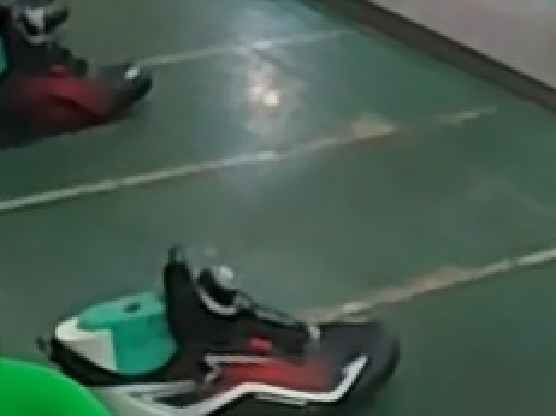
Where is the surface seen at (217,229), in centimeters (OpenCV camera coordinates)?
(-5.3, 1.9, 129.2)

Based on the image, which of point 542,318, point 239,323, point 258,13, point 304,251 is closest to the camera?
point 239,323

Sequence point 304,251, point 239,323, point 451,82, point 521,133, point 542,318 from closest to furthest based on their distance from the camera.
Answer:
1. point 239,323
2. point 542,318
3. point 304,251
4. point 521,133
5. point 451,82

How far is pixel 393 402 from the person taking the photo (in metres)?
1.04

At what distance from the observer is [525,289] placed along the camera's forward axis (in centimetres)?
122.3

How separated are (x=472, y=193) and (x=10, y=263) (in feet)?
1.48

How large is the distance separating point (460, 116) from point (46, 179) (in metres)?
0.43

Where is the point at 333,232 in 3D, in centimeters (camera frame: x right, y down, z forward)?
(5.1, 2.2, 134.3)

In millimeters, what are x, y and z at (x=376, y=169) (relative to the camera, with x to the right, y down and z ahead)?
(98, -38, 1455)

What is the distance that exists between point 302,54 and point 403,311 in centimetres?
68.5

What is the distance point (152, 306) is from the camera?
38.28 inches

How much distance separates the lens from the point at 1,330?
106.6cm

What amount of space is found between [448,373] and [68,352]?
0.948ft

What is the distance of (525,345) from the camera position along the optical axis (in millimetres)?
1133

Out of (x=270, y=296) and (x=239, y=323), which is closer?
(x=239, y=323)

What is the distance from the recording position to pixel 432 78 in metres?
1.75

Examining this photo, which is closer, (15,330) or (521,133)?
(15,330)

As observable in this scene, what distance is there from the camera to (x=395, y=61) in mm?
1775

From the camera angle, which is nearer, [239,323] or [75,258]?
[239,323]

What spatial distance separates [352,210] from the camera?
137.8 cm

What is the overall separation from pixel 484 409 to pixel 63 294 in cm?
34.1

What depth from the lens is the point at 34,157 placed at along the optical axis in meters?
1.47

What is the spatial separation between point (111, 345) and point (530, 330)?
0.36 metres
